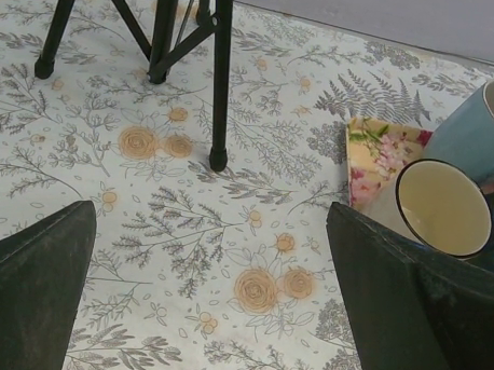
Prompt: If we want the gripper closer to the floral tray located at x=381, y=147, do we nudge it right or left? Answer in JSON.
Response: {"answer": "right"}

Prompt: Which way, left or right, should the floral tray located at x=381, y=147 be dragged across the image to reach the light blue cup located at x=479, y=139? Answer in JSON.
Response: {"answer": "right"}

